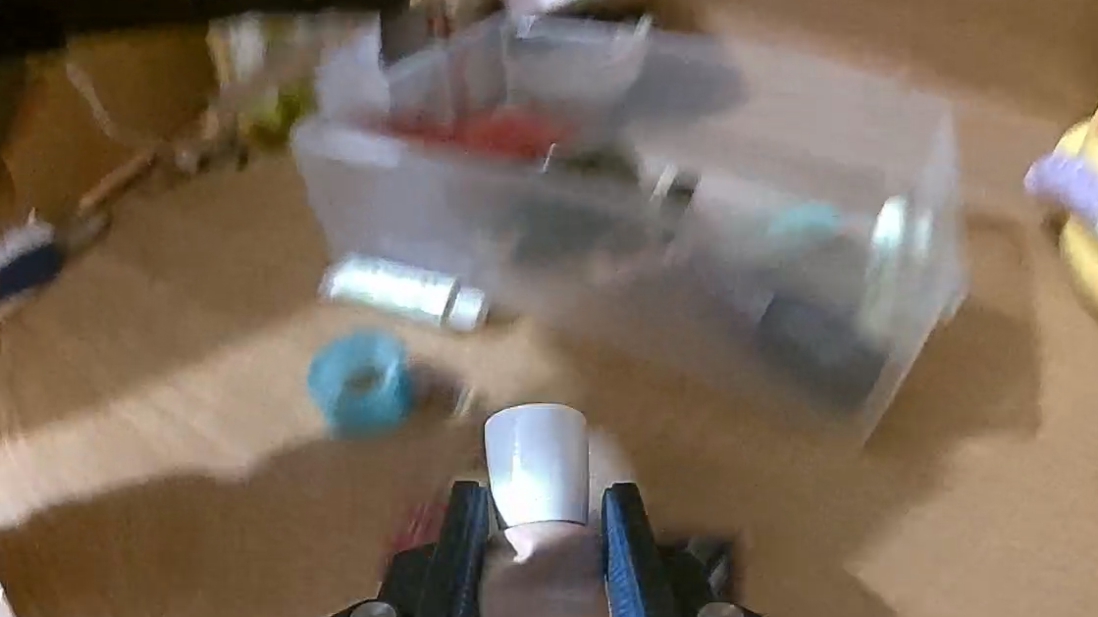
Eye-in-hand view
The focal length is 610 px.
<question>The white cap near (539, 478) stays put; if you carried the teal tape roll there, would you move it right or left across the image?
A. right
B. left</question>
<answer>A.</answer>
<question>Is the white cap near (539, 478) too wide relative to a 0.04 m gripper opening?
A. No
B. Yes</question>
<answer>A.</answer>
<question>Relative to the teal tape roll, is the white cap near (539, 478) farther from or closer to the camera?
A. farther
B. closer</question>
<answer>B.</answer>
